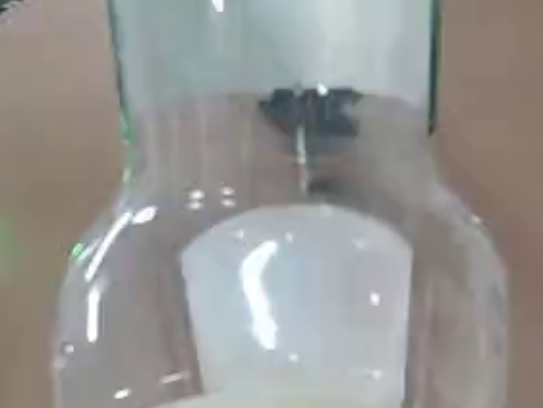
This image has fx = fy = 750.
quick q: the drink at (294, 312) farther from cam than the spot at pixel (532, 381)? Reply YES or NO. Answer: NO
What's the z-distance of the spot at pixel (14, 91) from the camera? Answer: 134.4 centimeters
farther from camera: the spot at pixel (466, 136) or the spot at pixel (360, 12)? Answer: the spot at pixel (466, 136)
depth of the spot at pixel (402, 292) Answer: 10.2 centimeters
